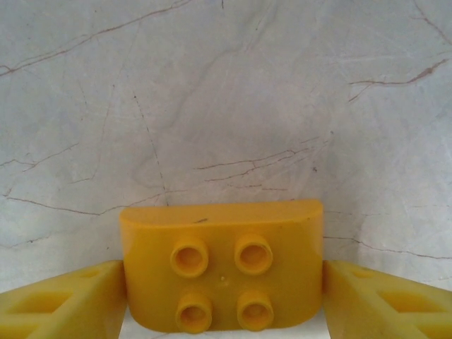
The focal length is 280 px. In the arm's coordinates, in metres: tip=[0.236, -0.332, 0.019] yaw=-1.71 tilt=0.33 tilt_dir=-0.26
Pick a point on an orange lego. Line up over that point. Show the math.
Orange lego: pixel (229, 266)
Spot straight below the gripper: (224, 275)
Offset right in the image ~ 0.000 m
Offset up in the image ~ 0.012 m
Image right, in the arm's axes = (cos(yaw), sin(yaw)) = (cos(-1.71), sin(-1.71)) = (-0.139, -0.990)
Image up, in the arm's axes = (-sin(yaw), cos(yaw)) = (0.990, -0.139)
Move = offset right * image right + offset up * image up = 0.000 * (-0.139, -0.990) + 0.012 * (0.990, -0.139) = (0.012, -0.002) m
Goal = tip + move = (0.236, -0.332) + (0.012, -0.002) = (0.248, -0.334) m
Length of the move = sqrt(0.012**2 + (-0.002)**2) = 0.012 m
Lined up to begin with (within 0.02 m)? 0.012 < 0.02, so yes
